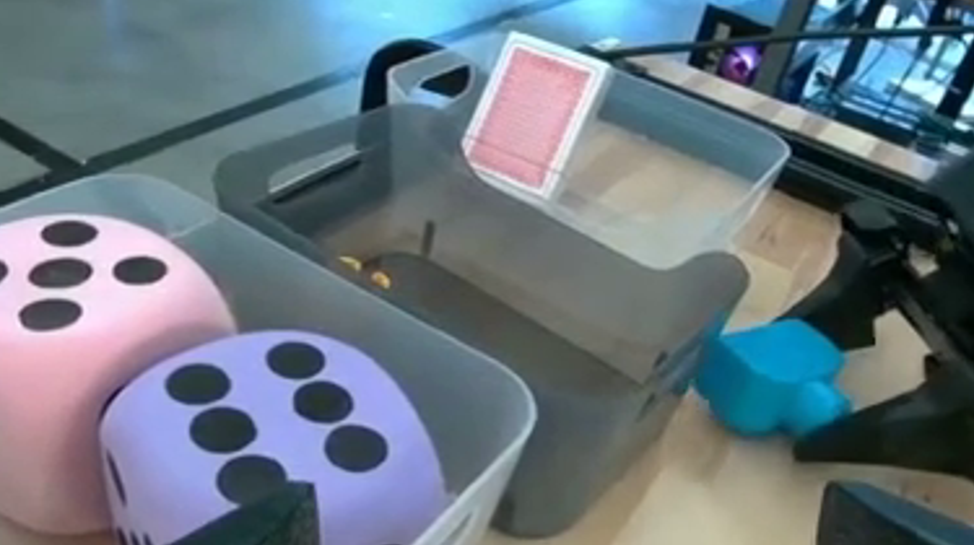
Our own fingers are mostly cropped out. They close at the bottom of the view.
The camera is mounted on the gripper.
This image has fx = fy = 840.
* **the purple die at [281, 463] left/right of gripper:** left
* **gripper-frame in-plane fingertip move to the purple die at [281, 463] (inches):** 2.7 left / 1.5 down
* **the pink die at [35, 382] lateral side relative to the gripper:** left
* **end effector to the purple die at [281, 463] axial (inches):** 3.9
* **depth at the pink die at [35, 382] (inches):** 9.2
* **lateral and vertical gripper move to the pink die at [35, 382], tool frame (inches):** 5.6 left / 1.0 down
